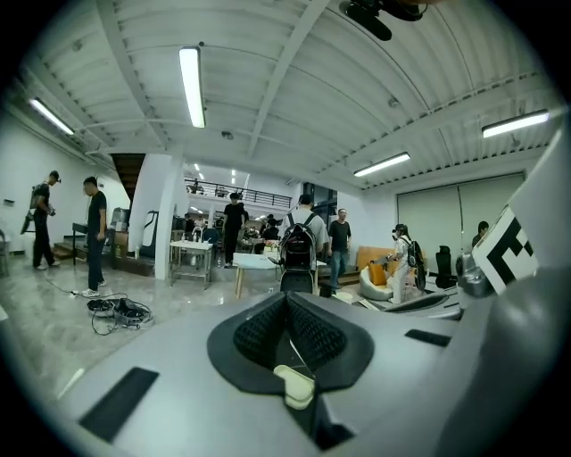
**Figure out whether pixel (381,234) or pixel (176,228) is nearer the camera. Answer in a sentence.**
Of pixel (176,228) and pixel (381,234), the shallower in depth is pixel (176,228).

**farther from camera: pixel (250,286) or pixel (381,203)? Answer in a sentence.**
In terms of distance to the camera, between pixel (250,286) and pixel (381,203) the larger belongs to pixel (381,203).

**Say the depth of pixel (359,296). In cm, please. Tell me briefly.**
The depth of pixel (359,296) is 256 centimetres.

**Determine the distance from pixel (199,284) to pixel (195,135). In cm, please. Tell me briefly.**
Going straight from pixel (199,284) to pixel (195,135) covers 310 centimetres.

**From the viewpoint of this shot, is pixel (195,135) under 400 centimetres away? Return a boolean.**
true

**Give the depth of pixel (199,284) relative to the camera. In cm, please. Tell me briefly.**
The range from the camera to pixel (199,284) is 242 centimetres.

**Between pixel (176,228) and pixel (250,286), what's the distance in cm? Answer in a sentence.**
The segment joining pixel (176,228) and pixel (250,286) has a length of 263 centimetres.

